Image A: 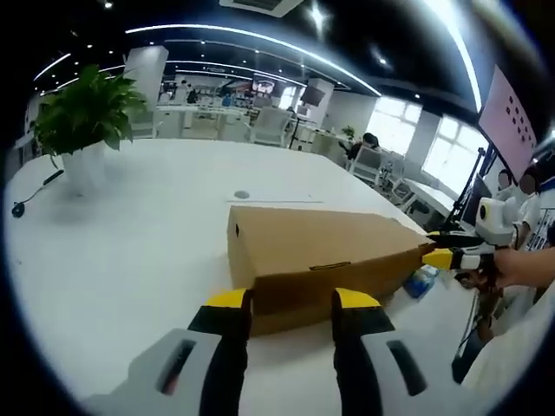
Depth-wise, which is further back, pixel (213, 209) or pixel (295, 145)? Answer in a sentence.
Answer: For pixel (213, 209) versus pixel (295, 145), the deeper object is pixel (295, 145).
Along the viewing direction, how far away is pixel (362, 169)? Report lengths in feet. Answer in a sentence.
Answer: Pixel (362, 169) is at a depth of 9 feet.
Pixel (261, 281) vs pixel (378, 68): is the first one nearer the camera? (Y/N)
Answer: Y
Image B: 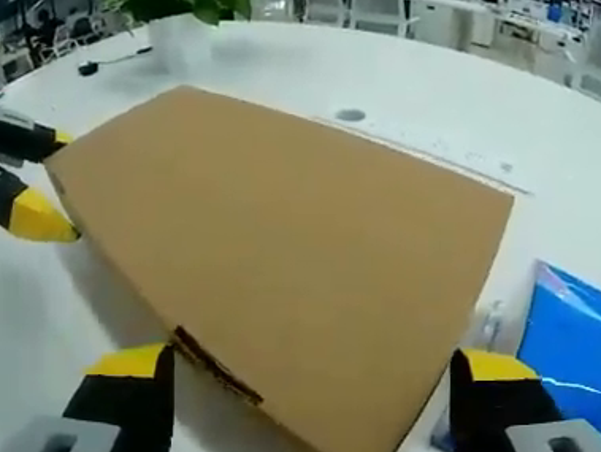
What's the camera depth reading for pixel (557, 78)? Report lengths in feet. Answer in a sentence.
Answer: Relative to the camera, pixel (557, 78) sits at a depth of 6 feet.
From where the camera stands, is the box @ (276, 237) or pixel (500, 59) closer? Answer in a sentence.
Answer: Of the box @ (276, 237) and pixel (500, 59), nearest the camera position is the box @ (276, 237).
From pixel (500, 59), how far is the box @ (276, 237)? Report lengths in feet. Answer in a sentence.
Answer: Going straight from pixel (500, 59) to the box @ (276, 237) covers 15 feet.
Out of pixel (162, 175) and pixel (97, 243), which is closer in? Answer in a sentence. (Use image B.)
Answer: Looking at pixel (162, 175) and pixel (97, 243), the camera sits closer to pixel (97, 243).
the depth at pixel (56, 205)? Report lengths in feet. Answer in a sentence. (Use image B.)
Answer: The distance from the camera to pixel (56, 205) is 1 foot.
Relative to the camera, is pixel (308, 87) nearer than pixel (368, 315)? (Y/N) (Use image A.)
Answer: N
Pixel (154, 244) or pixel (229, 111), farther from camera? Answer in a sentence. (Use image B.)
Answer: From the camera's viewpoint, the farther of pixel (154, 244) and pixel (229, 111) is pixel (229, 111).
